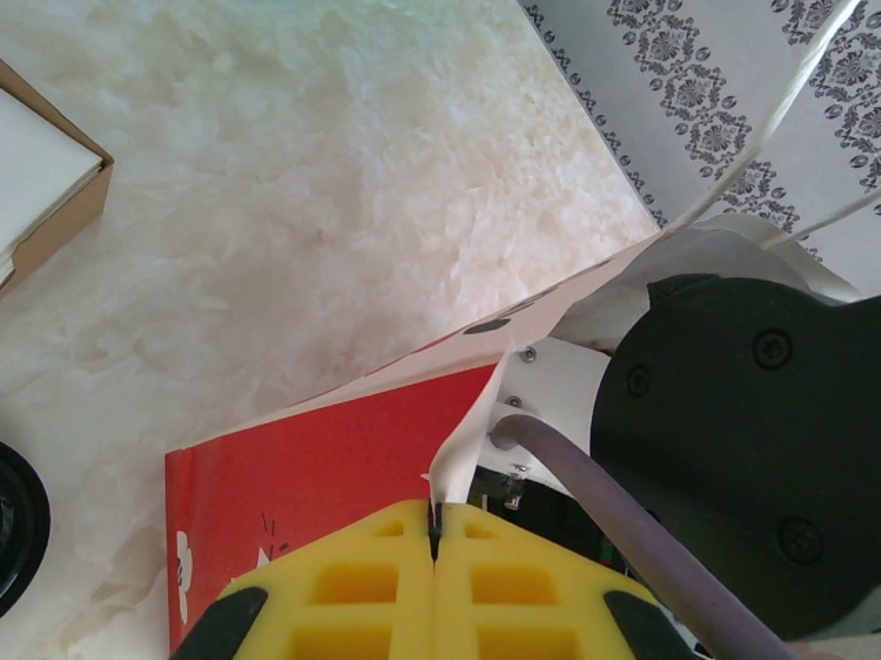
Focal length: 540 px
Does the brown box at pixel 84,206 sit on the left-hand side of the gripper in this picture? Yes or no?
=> yes
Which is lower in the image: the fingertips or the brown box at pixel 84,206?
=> The fingertips are lower in the image.
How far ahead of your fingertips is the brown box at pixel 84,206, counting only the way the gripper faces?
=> It's 19.6 centimeters.
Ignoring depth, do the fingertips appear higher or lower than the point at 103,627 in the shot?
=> The fingertips are higher in the shot.
